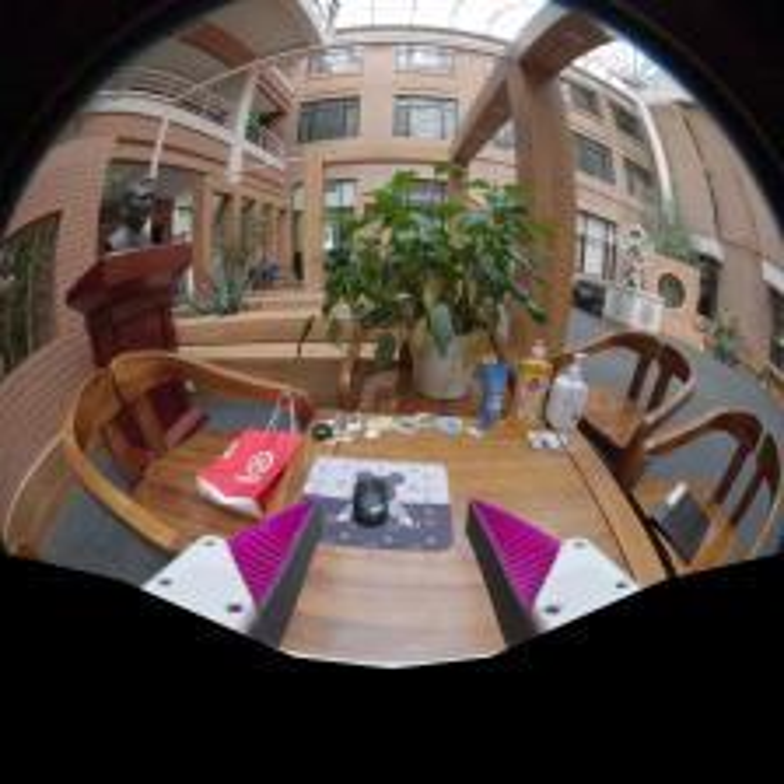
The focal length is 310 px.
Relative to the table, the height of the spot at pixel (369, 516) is 2.4 cm.
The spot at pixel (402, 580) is 0.0 cm above the table.
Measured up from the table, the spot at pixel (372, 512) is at 2.7 cm.
